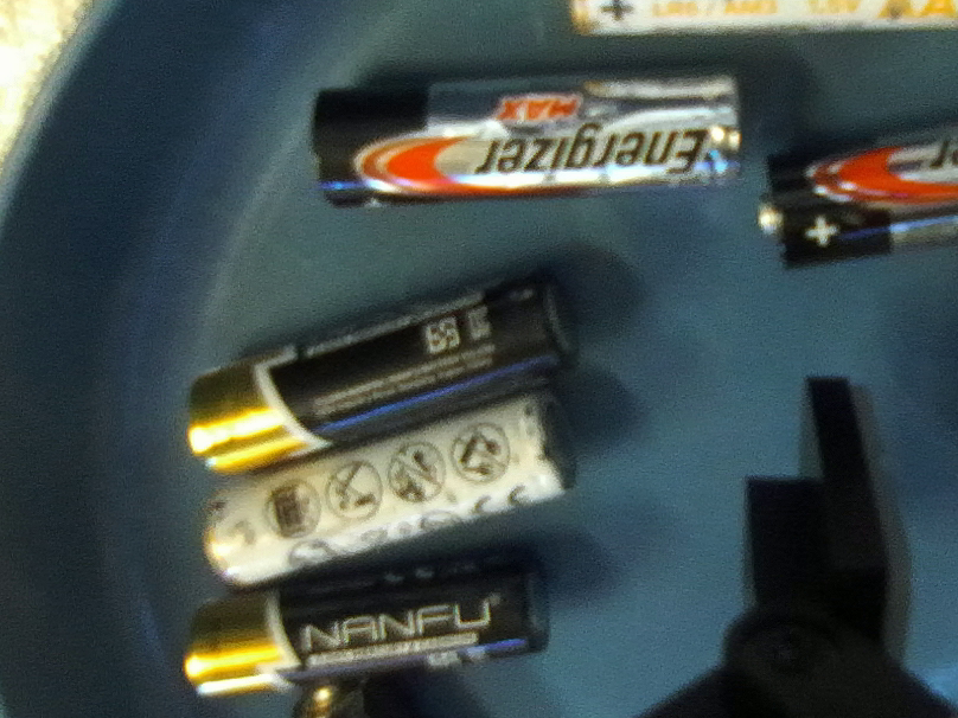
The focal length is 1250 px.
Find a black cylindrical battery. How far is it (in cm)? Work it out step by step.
Position in the image: (458, 352)
Opposite edges: (189, 433), (560, 322)
Size in pixels = sqrt((560 - 189)^2 + (433 - 322)^2) = 387 px
Real size ≈ 5.0 cm
Distance from the camera = focal length * real size / size in pixels = 1250 * 5.0 / 387 = 16.1 cm
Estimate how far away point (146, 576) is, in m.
0.178
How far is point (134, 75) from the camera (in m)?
0.137
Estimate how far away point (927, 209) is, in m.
0.144
